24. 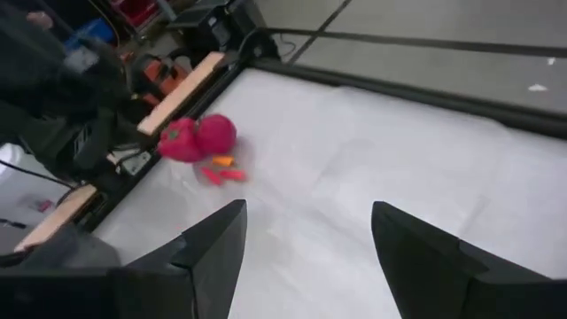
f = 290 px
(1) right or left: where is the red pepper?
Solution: left
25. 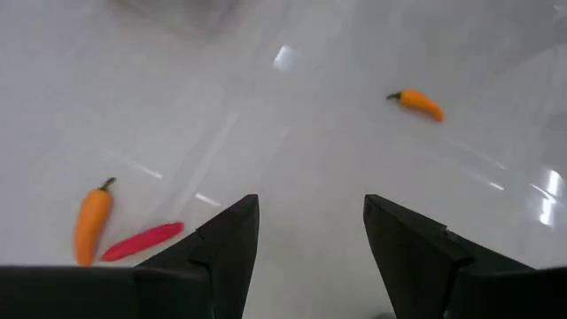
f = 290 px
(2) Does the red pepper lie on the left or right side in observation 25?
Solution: left
